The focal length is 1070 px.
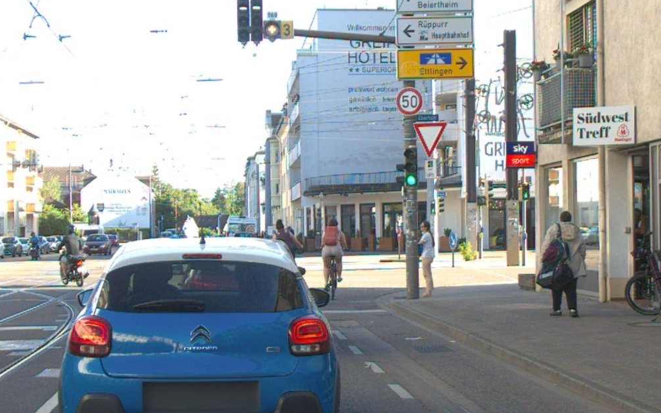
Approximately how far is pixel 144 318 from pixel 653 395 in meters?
4.99

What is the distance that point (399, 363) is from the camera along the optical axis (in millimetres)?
13115

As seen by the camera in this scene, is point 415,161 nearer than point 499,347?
No

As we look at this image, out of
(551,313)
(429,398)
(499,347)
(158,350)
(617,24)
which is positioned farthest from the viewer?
(617,24)

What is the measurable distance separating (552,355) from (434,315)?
6.21m

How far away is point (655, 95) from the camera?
1693 centimetres

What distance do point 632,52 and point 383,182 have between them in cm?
5661

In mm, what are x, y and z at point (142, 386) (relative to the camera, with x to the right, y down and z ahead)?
(-1054, 966, 5975)

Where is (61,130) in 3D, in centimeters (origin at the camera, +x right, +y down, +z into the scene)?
(-1031, -279, 4093)

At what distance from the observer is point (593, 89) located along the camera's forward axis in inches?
761

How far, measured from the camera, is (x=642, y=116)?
57.3ft

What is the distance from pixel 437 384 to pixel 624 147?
8.70 meters

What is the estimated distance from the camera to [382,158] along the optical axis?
74549mm

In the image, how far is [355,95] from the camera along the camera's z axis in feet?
244

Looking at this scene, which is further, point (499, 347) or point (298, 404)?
point (499, 347)

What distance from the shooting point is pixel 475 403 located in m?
9.84

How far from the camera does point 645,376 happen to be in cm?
1017

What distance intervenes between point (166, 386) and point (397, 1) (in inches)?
721

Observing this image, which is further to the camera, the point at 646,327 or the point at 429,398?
the point at 646,327

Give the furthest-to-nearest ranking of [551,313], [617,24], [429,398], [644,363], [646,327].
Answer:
[617,24] > [551,313] > [646,327] > [644,363] > [429,398]

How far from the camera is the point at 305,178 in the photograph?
243 feet

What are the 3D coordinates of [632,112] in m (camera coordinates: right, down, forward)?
(4.96, -1.47, 17.67)

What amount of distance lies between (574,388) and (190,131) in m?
36.7
